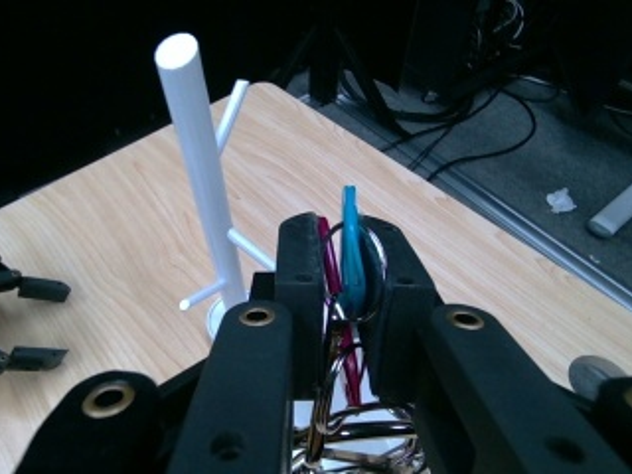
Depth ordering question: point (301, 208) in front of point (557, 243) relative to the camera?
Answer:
Yes
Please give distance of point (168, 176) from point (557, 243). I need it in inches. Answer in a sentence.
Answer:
It's about 45.5 inches.
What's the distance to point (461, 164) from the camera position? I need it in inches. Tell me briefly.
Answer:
About 57.8 inches from the camera.
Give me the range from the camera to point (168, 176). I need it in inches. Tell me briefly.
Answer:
Approximately 19.9 inches.
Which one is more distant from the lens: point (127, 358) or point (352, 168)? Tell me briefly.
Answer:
Point (352, 168), I'd say.
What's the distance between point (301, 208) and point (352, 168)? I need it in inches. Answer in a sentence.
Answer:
The distance is about 3.5 inches.
